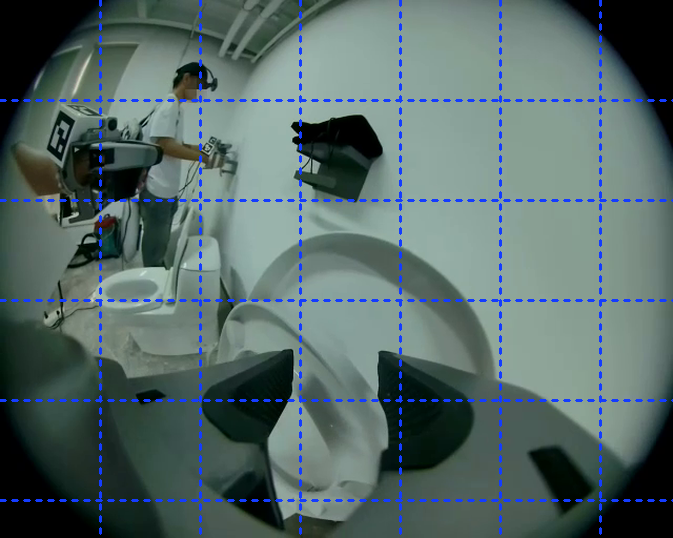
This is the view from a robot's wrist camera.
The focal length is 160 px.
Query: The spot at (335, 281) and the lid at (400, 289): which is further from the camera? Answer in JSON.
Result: {"estimate": "spot at (335, 281)"}
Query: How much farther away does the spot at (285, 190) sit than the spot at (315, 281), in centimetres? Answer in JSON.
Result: {"estimate_cm": 31}
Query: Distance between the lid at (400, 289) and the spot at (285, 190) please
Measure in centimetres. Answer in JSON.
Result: {"estimate_cm": 55}
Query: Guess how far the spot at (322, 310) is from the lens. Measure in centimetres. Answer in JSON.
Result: {"estimate_cm": 21}
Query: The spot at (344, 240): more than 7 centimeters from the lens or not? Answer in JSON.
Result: {"estimate": true}
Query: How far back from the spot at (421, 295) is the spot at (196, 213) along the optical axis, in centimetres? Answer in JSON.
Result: {"estimate_cm": 105}
